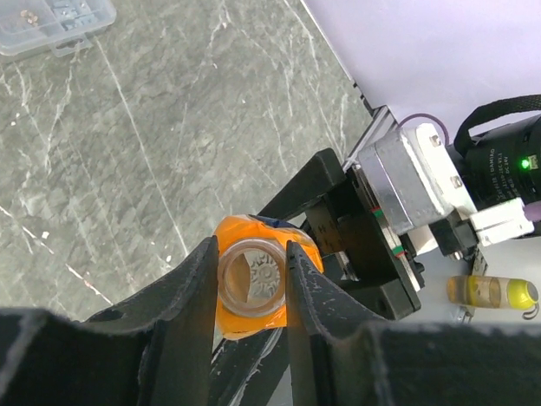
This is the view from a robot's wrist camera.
I need to know which of the point at [498, 225] and the point at [538, 255] is farther from the camera.
point at [538, 255]
the point at [219, 87] further from lens than the point at [400, 216]
Yes
Along the viewing direction, how far away is the point at [413, 274] in inches? Digits only.
8.2
the camera and the point at [216, 196] less than 37 in apart?
Yes
What depth would a depth sensor at the camera report for the point at [215, 16] in inches? Digits only.
22.6
